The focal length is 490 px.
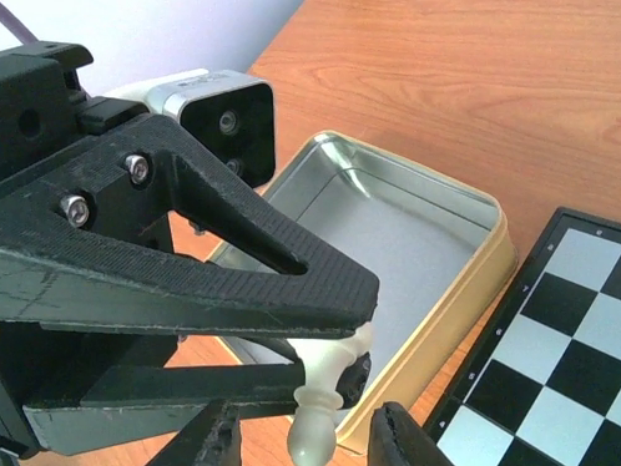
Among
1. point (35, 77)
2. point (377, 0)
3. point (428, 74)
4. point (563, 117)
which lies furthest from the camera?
point (377, 0)

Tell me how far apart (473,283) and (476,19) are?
11.76 inches

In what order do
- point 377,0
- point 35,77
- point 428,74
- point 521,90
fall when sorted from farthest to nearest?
point 377,0
point 428,74
point 521,90
point 35,77

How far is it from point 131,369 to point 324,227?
0.310 meters

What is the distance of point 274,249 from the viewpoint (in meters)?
0.108

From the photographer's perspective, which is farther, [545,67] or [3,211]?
[545,67]

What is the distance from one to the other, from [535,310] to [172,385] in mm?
244

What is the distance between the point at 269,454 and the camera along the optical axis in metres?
0.338

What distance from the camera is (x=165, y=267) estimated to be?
0.092 metres

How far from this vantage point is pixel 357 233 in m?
0.402

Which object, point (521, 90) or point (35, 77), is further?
point (521, 90)

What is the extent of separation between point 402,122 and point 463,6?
0.476 ft

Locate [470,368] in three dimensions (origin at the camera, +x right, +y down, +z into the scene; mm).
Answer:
(96, 81, 290)

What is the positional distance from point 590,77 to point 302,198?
0.789 feet

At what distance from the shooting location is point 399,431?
7.5cm

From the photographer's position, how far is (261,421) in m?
0.354

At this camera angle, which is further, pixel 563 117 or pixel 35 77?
pixel 563 117

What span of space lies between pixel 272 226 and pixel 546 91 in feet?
1.163

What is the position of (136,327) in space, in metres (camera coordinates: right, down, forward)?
(-0.034, 0.018, 0.093)

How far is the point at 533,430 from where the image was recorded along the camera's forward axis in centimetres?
25.8

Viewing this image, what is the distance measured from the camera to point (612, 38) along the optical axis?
383mm

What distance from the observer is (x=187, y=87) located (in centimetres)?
16.6

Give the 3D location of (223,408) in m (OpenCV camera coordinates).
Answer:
(-0.015, 0.030, 0.082)
